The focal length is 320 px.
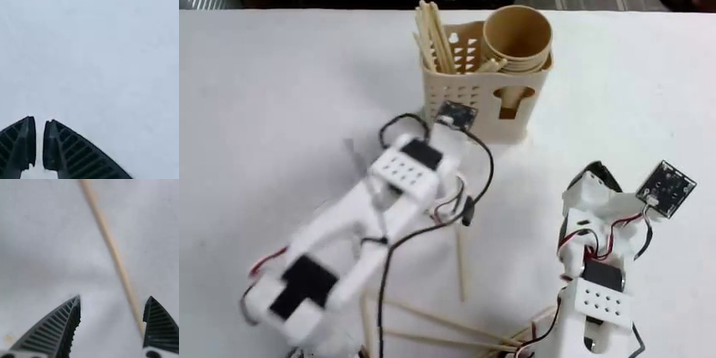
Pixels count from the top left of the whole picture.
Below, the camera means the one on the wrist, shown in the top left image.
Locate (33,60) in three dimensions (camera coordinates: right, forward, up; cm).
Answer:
(-4.8, 27.4, 2.5)

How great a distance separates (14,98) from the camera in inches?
10.05

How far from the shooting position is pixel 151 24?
10.35 inches

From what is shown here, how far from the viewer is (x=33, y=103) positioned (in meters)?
0.248

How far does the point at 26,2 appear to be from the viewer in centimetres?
32.0

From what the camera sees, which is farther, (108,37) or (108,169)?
(108,37)

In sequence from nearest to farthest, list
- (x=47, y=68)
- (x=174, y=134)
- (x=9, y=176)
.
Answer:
(x=9, y=176) → (x=174, y=134) → (x=47, y=68)

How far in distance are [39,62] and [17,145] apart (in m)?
0.161

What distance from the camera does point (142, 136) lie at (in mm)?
212

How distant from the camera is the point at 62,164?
0.362 ft

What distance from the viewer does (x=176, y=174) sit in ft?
0.637

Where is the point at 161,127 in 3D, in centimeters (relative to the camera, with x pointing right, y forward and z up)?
(4.5, 21.3, -2.4)

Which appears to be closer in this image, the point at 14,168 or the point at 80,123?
the point at 14,168

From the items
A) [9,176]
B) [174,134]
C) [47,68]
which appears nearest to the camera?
[9,176]

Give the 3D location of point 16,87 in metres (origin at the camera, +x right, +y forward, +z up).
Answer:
(-0.060, 0.261, 0.002)

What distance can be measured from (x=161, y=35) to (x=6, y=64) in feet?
0.431

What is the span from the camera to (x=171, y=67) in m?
0.236

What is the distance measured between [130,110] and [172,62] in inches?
1.86

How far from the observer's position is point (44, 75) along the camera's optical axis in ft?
0.856

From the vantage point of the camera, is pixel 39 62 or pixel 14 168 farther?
pixel 39 62

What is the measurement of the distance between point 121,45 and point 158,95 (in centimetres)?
5.5

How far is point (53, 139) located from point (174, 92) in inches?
4.84
